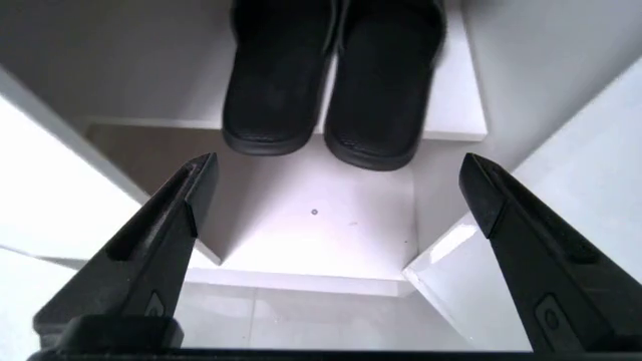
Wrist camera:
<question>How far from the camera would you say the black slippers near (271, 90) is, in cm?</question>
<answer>The z-distance from the camera to the black slippers near (271, 90) is 23.9 cm.</answer>
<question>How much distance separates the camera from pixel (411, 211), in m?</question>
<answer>Pixel (411, 211) sits 0.407 m from the camera.</answer>
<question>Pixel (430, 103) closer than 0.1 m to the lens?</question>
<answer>no</answer>
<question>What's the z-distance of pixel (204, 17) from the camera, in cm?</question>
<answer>The range from the camera to pixel (204, 17) is 29.3 cm.</answer>
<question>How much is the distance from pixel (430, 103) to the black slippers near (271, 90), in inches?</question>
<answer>As the crow flies, pixel (430, 103) to the black slippers near (271, 90) is 4.6 in.</answer>
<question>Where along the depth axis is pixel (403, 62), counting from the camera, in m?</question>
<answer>Along the camera's viewing axis, pixel (403, 62) is 0.236 m out.</answer>
